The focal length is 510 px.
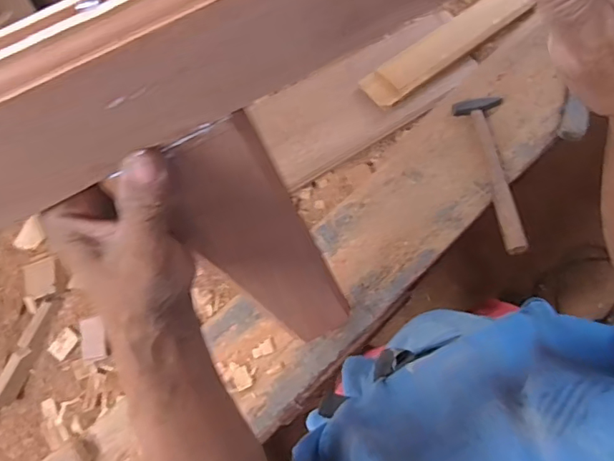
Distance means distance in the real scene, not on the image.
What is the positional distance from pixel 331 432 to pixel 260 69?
328 millimetres

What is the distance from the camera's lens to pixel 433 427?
385mm

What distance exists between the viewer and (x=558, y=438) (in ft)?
0.950

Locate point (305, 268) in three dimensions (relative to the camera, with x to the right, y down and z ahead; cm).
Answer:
(0.2, 3.6, 52.9)

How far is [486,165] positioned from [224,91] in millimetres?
654

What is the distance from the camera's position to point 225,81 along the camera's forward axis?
262 millimetres

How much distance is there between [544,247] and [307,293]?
991mm

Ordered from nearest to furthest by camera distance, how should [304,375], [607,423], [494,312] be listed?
1. [607,423]
2. [304,375]
3. [494,312]

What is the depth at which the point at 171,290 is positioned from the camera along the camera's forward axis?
315mm

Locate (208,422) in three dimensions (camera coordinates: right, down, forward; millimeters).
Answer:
(-64, 129, 376)

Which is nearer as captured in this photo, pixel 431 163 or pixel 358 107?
pixel 431 163

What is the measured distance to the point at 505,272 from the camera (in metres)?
1.414

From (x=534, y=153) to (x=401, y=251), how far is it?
0.936 ft

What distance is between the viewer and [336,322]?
0.743 meters

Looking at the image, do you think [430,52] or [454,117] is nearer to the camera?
[454,117]

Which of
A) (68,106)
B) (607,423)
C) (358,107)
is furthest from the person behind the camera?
(358,107)

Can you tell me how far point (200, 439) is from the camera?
37.2 centimetres

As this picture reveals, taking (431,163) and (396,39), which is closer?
(431,163)

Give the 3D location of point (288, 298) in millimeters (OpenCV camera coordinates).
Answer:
(-16, 69, 558)

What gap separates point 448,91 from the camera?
1.083 metres

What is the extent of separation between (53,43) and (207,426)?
0.267 meters

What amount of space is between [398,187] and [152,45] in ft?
2.136

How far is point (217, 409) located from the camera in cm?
38.5
